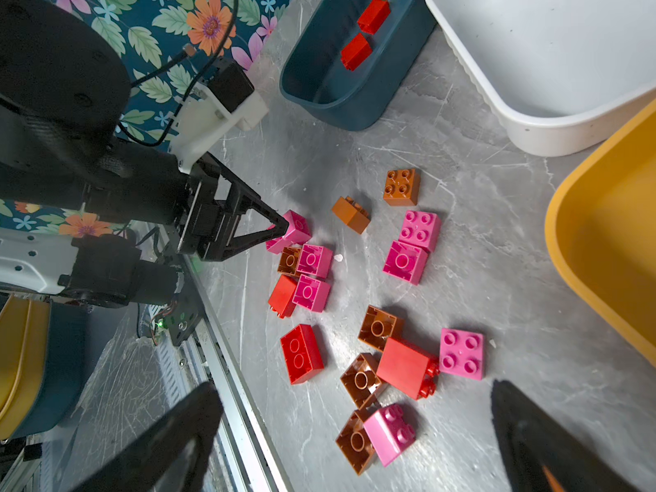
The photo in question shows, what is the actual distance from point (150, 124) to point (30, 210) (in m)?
0.298

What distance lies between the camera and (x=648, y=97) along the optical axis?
153mm

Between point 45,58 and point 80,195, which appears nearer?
point 45,58

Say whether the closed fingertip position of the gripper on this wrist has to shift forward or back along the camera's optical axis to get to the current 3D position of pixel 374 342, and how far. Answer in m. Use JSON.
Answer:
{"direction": "forward", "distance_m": 0.162}

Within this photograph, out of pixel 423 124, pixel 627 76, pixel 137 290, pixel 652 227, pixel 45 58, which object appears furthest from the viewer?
pixel 137 290

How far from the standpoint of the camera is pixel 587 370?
0.592ft

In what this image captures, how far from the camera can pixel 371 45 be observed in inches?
15.60

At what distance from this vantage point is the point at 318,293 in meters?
0.306

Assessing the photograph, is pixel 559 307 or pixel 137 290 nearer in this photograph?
pixel 559 307

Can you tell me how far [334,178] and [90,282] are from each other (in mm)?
354

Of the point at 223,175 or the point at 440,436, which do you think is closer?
the point at 440,436

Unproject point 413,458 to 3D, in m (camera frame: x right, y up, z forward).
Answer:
(0.071, -0.163, 0.228)

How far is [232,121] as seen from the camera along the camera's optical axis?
234 mm

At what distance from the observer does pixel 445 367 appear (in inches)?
8.37

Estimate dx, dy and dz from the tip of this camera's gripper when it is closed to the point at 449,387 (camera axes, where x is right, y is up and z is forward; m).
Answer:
(0.091, -0.061, 0.131)

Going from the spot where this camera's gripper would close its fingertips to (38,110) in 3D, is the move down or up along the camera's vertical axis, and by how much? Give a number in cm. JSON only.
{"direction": "up", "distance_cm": 11.0}

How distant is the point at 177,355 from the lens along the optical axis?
0.450 metres

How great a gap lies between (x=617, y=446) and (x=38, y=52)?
38.7 cm

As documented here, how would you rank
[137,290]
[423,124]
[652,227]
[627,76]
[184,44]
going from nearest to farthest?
[652,227] < [627,76] < [423,124] < [137,290] < [184,44]

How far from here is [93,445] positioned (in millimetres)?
522

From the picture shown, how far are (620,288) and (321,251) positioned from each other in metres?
0.250

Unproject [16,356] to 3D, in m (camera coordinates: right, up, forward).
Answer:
(-0.572, -0.189, 0.550)

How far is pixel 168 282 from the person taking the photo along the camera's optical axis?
18.73 inches

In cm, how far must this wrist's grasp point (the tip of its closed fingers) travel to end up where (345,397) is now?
20.3

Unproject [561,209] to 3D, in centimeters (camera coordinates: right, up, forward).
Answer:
(14.5, 2.1, 16.2)

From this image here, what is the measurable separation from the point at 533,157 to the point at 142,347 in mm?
635

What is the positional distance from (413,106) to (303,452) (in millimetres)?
379
